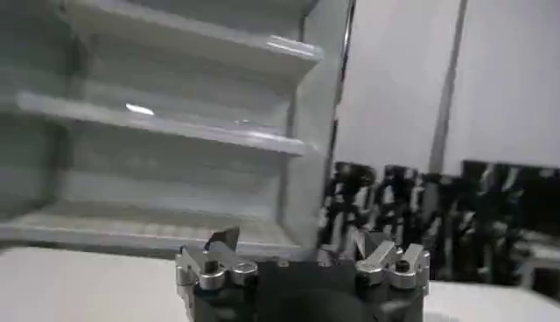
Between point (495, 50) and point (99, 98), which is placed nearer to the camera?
point (99, 98)

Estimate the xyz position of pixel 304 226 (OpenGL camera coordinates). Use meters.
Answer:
(0.085, -0.217, -1.024)

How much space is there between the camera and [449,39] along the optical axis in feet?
6.181

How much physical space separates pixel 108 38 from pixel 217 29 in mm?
499

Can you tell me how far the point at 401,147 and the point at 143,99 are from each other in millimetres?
1489

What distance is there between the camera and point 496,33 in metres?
1.964

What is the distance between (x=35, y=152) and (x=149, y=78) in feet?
1.647

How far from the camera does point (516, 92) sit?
2023mm

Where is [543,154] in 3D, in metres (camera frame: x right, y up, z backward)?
(1.930, 0.076, -2.103)

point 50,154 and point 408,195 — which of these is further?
point 408,195

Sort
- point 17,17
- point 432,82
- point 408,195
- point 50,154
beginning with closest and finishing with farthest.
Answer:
point 17,17, point 50,154, point 408,195, point 432,82

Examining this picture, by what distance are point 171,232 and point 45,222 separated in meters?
0.365

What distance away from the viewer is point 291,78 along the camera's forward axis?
1.349 m

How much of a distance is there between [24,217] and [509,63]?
2.783 meters

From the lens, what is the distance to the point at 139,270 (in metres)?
0.528

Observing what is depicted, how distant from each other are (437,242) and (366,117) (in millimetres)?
791

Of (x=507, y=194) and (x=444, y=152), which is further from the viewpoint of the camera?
(x=444, y=152)

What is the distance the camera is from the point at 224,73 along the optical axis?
132.0 cm

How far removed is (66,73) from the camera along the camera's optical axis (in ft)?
3.655

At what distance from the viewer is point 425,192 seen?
151.8 cm

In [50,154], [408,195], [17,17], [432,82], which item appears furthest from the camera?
[432,82]

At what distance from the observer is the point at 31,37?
0.873 m

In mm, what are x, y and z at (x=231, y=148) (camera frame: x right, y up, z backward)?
(-224, 75, -1316)
